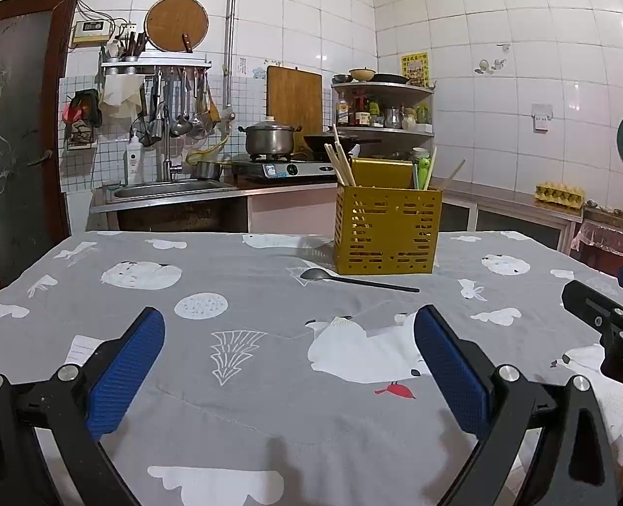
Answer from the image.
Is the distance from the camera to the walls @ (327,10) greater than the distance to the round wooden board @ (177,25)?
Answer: Yes
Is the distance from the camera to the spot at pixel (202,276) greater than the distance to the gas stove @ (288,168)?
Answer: No
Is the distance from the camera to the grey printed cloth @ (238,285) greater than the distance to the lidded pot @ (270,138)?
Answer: No
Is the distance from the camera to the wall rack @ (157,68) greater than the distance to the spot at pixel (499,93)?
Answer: No
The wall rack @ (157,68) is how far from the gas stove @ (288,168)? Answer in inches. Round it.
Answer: 34 in
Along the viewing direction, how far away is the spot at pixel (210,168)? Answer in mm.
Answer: 1456 mm
